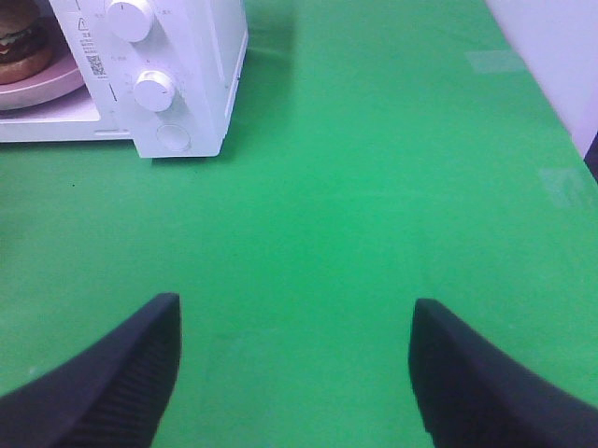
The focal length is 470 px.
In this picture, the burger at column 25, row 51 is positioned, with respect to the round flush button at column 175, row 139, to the left.
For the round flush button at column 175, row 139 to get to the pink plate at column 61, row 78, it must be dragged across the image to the left.
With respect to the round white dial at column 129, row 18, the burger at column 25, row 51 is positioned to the left in the frame.
